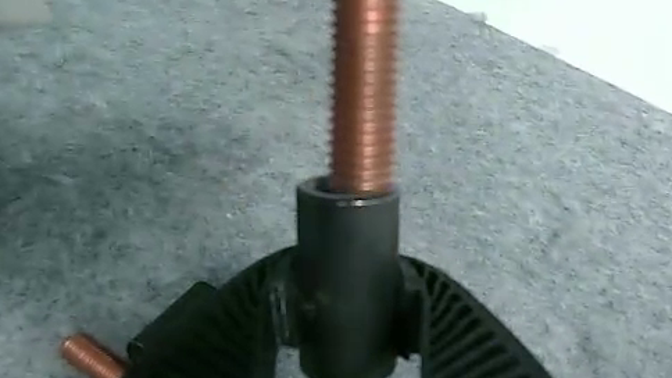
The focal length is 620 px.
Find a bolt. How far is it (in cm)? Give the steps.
Position in the image: (367, 50)
Endpoints: (335, 17), (398, 18)
Span in pixels = √((398 - 335)² + (18 - 17)²) = 63 px
Real span ≈ 1.2 cm
Distance from the camera = focal length · real span / span in pixels = 620 · 1.2 / 63 = 11.8 cm
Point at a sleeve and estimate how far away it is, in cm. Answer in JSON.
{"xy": [346, 293], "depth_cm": 11.2}
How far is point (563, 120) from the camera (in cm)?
40.4
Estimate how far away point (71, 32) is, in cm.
36.6
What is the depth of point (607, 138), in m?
0.398
